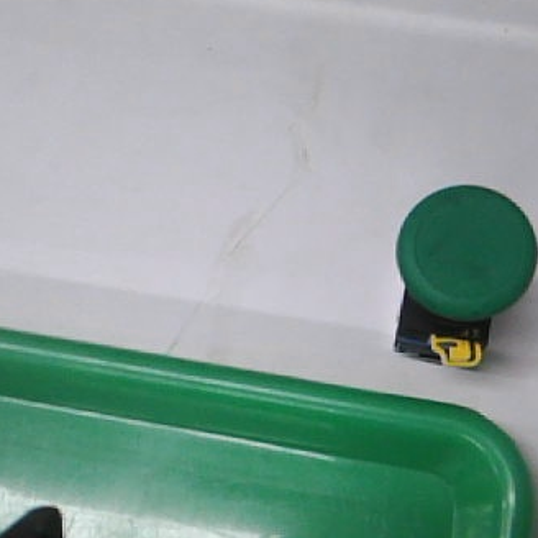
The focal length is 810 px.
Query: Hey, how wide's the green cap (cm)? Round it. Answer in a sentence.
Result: Edge to edge, the green cap spans 4 centimetres.
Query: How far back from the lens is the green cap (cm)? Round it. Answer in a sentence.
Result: Measured from the camera, the green cap is 23 centimetres away.
